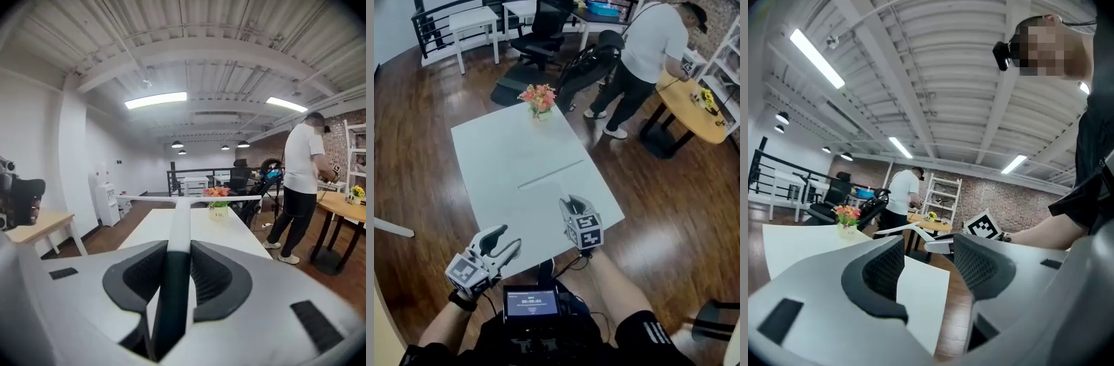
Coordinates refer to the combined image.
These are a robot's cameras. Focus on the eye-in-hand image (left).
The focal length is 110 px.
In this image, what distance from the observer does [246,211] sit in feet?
2.50

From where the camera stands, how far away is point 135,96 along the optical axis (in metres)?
2.18

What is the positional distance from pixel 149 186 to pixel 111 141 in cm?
267.8

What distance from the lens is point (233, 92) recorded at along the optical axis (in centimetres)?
223.2

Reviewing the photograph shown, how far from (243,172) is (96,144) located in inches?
129.00

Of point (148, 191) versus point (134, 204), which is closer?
point (134, 204)

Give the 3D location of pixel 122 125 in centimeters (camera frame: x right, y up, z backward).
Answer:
(-187.4, 180.1, -286.3)

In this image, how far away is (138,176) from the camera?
379.3 centimetres

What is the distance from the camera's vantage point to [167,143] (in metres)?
4.89

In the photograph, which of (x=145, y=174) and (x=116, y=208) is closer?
(x=116, y=208)

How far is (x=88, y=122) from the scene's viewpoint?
5.436 feet

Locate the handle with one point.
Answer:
(180, 221)

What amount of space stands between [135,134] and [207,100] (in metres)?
2.69

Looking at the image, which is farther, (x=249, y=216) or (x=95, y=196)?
(x=95, y=196)

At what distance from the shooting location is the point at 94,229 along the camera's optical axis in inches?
63.31

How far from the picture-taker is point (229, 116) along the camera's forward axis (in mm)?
3175

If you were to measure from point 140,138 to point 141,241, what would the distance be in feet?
14.22

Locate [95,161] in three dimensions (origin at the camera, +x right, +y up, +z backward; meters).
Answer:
(-1.926, 0.483, -1.959)
